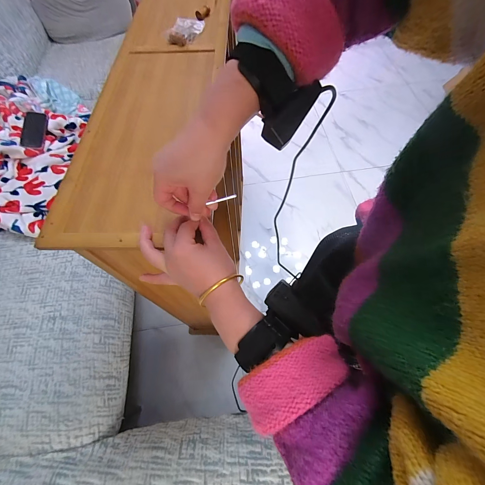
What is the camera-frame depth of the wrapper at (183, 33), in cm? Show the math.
Edge pixels: (166, 31), (203, 31)
True size parallel to the image plane ≈ 7.9 cm
Size in the image = 203 - 166 = 37 px
Focal length ≈ 250 px
Distance = focal length × true size / size in the image = 250 × 7.9 / 37 = 53.4 cm
